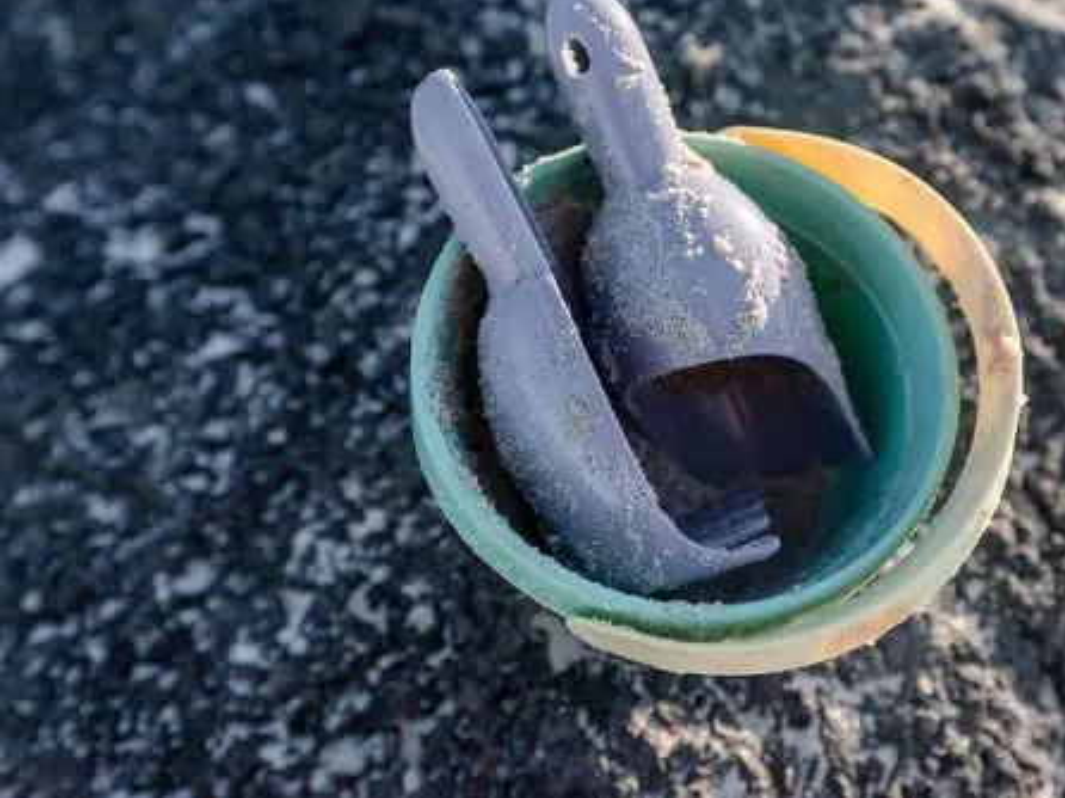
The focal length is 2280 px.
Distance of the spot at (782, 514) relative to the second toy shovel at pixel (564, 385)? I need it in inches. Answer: 4.5
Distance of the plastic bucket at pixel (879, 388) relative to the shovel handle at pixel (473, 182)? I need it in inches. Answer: 6.3
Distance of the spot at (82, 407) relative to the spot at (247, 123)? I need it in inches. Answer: 5.2
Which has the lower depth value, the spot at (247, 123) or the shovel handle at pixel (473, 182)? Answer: shovel handle at pixel (473, 182)
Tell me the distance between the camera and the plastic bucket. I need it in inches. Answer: 29.8
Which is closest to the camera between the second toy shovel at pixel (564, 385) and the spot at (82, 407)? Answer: second toy shovel at pixel (564, 385)
